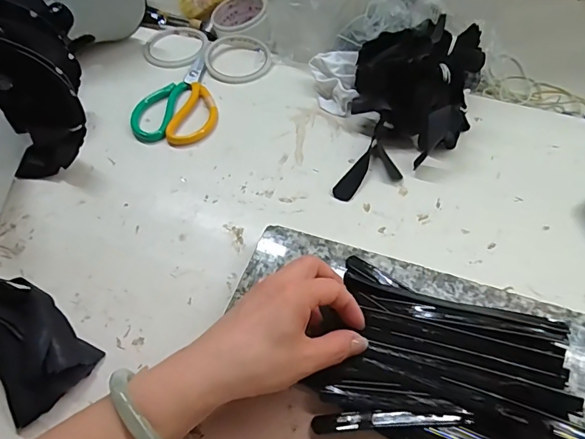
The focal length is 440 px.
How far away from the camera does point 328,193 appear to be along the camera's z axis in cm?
47.9

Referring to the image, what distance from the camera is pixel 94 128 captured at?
554 mm

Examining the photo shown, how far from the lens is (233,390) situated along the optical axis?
269 millimetres

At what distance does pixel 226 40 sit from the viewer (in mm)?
638

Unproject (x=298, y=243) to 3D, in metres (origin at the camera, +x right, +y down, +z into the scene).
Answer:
(0.006, 0.022, 0.414)

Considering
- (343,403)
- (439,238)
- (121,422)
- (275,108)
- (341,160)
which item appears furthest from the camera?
(275,108)

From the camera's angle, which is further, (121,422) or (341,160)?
(341,160)

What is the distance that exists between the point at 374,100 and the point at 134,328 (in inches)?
13.75

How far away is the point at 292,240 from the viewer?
415 millimetres

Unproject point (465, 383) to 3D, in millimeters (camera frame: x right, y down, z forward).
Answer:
(124, 118, 320)

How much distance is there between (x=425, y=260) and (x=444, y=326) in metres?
0.10

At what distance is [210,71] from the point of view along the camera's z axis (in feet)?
1.98

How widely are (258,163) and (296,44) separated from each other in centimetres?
19.5

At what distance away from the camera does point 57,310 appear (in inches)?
15.35

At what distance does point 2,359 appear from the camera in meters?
0.37

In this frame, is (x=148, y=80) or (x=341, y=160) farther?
(x=148, y=80)

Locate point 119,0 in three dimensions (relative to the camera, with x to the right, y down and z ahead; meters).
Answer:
(-0.227, -0.287, 0.580)

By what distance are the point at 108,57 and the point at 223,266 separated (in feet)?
1.31

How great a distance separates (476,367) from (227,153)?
34.4 cm

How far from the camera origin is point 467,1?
0.57 metres

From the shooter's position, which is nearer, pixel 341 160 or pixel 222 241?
pixel 222 241

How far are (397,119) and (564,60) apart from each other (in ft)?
0.88

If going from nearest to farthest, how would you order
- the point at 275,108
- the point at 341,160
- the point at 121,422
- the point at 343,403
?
the point at 121,422, the point at 343,403, the point at 341,160, the point at 275,108
